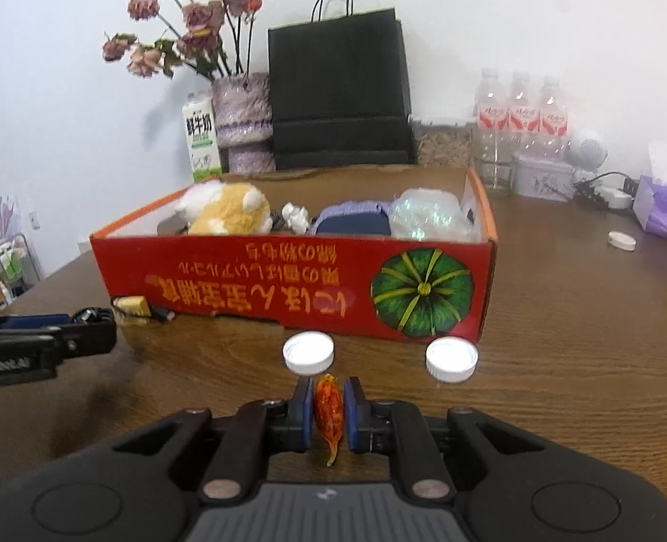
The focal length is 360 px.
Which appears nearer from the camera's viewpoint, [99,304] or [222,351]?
[222,351]

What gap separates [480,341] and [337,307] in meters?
0.096

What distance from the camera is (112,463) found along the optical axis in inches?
2.08

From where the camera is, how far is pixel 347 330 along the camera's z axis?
8.93 inches

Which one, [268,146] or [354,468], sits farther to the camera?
[268,146]

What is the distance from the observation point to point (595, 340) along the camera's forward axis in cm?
19.6

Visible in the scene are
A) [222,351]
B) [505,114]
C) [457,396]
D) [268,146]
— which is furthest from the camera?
[268,146]

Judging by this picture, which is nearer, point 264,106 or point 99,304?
point 99,304

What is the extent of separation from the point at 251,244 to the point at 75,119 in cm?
119.9

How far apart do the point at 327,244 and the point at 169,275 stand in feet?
0.436

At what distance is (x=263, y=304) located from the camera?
237 mm

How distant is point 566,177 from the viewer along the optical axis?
0.493m

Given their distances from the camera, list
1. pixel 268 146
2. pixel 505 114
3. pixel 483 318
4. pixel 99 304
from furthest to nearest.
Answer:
pixel 268 146
pixel 505 114
pixel 99 304
pixel 483 318

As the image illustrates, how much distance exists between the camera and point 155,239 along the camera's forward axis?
0.783ft

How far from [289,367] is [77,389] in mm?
159

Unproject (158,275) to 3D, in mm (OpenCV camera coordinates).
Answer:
(-137, 2, 256)

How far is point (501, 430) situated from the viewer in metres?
0.074

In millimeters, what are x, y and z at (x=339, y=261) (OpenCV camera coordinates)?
(4, -5, 203)

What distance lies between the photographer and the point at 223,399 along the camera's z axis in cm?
18.5

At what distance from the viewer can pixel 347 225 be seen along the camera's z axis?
0.320 m

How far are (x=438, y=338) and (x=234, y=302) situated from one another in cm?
14.1

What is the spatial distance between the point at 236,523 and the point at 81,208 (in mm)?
1400

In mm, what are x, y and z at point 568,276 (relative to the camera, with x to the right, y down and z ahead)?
(218, 1, 277)
